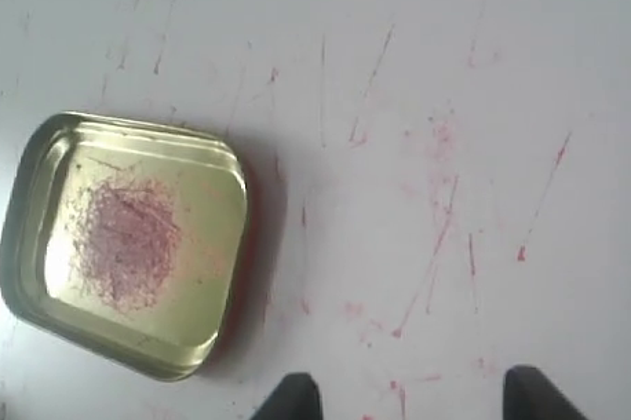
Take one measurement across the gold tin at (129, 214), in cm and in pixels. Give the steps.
Actual size ≈ 8.6 cm
Edge pixels: (92, 350), (155, 124)
Apparent size = sqrt((155 - 92)^2 + (350 - 124)^2) = 235 px
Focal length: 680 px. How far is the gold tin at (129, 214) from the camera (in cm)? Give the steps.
Distance from the camera = focal length * actual size / apparent size = 680 * 8.6 / 235 = 24.9 cm
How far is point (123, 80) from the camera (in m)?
0.272
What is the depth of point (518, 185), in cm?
18.4
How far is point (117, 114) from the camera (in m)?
0.271
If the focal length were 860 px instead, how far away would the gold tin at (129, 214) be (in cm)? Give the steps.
Distance from the camera = focal length * actual size / apparent size = 860 * 8.6 / 235 = 31.5 cm
